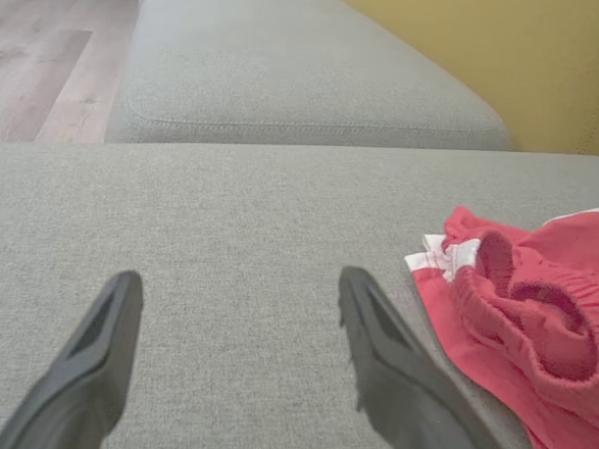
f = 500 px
Of point 153,196 and point 332,154, the one sitting further away is point 332,154.
Of point 94,65 and point 300,216, the one farther from the camera is point 94,65.
From the viewpoint of this photo, point 360,129 is 0.659 m away.
